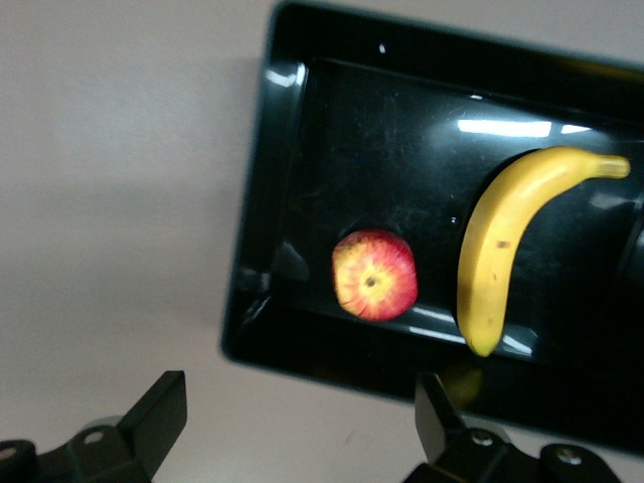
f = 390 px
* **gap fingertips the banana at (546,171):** 25 cm
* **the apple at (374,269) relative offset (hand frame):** right 5 cm, up 3 cm and forward 13 cm
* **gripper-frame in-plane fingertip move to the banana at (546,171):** right 18 cm and up 11 cm
